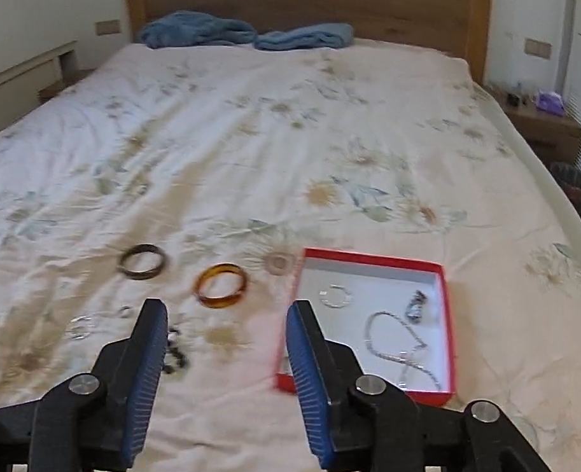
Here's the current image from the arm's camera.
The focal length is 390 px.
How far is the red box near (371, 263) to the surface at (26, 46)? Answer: ~209.1 cm
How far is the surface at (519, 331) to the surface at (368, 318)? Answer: ~22.4 cm
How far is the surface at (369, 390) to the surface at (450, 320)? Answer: ~43.7 cm
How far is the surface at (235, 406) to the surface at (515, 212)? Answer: ~63.6 cm
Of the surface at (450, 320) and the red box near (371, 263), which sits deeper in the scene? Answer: The farther one is the red box near (371, 263).
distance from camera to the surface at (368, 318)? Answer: Around 51.4 cm.
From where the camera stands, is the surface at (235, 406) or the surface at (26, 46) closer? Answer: The surface at (235, 406) is the nearer one.
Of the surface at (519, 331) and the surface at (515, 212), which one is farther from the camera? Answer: Probably the surface at (515, 212).
